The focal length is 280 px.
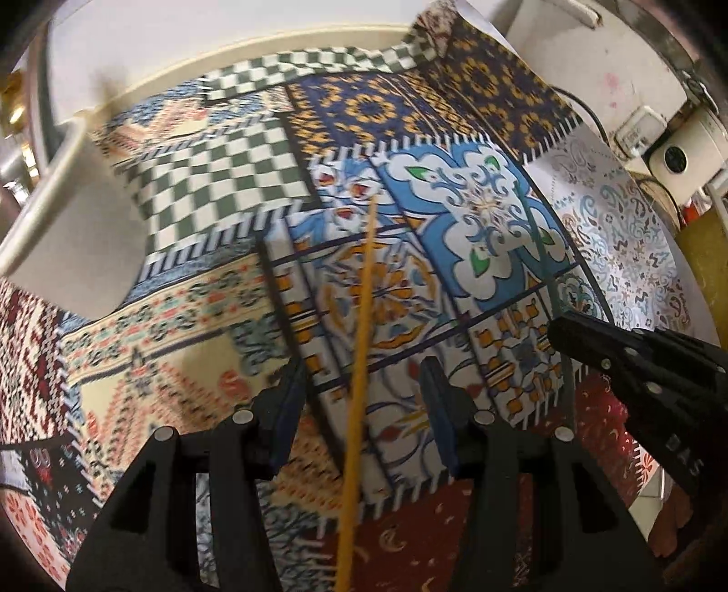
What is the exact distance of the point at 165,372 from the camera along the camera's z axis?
0.375 ft

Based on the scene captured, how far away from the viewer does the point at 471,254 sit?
159 millimetres

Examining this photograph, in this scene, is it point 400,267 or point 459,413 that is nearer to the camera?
point 459,413

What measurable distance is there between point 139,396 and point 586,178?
1.148ft

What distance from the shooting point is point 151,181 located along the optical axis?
0.15 meters

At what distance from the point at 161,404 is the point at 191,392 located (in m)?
0.02

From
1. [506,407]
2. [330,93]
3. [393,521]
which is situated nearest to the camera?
[393,521]

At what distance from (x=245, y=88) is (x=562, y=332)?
310mm

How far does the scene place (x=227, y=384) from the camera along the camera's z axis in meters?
0.12

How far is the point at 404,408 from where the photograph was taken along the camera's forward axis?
0.414ft

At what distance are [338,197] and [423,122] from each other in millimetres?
114

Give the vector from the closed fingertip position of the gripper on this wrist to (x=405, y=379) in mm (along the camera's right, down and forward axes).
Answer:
(20, 7, 1)

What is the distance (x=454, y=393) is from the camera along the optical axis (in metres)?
0.09

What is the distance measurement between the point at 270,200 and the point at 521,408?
0.19 metres

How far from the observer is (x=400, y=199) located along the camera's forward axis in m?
0.17

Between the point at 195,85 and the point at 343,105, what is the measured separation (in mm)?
153

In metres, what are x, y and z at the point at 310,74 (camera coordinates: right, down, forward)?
(-0.053, -0.213, 0.208)

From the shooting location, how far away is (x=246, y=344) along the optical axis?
12.6 centimetres

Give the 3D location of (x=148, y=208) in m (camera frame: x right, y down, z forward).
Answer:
(-0.146, -0.058, 0.141)

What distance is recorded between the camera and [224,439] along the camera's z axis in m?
0.06

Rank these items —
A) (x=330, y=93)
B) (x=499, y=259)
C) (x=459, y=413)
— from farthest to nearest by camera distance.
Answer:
(x=330, y=93) > (x=499, y=259) > (x=459, y=413)

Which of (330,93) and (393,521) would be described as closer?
(393,521)

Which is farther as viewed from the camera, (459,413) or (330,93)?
(330,93)

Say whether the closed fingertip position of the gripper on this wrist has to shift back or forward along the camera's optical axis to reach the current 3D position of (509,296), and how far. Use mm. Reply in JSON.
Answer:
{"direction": "forward", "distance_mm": 24}

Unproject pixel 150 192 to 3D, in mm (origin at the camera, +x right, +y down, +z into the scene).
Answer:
(-150, -70, 144)

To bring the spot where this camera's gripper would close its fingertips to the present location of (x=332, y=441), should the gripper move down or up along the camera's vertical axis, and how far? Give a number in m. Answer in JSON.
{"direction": "down", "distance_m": 0.035}

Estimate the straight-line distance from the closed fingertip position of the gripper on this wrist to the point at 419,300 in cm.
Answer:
4.5
